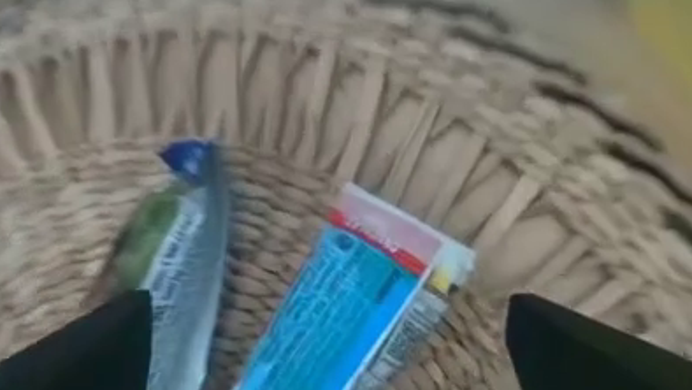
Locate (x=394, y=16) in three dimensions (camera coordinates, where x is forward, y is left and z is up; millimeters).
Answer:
(177, -14, 54)

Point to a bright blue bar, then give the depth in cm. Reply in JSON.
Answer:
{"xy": [325, 375], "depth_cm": 14.2}

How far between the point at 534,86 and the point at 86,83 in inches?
5.60

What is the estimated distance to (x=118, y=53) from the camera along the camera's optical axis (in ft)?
0.604

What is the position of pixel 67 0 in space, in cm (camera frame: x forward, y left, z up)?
(19.1, 9.8, 6.8)

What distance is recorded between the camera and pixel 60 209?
0.576 feet

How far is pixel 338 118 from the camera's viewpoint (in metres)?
0.173

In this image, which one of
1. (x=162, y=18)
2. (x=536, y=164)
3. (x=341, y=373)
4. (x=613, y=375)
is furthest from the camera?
(x=162, y=18)

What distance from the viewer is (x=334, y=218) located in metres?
0.161

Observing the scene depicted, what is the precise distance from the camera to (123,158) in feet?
0.579

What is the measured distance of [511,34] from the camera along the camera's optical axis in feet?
0.565

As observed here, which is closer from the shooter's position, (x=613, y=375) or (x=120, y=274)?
(x=613, y=375)

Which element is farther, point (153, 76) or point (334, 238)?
point (153, 76)

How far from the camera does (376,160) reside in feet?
0.559

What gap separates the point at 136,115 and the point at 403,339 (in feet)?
0.360

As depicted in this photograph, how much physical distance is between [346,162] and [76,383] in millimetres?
114

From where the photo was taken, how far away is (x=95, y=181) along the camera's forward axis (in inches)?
6.93

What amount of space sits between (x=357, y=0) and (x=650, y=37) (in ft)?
0.276
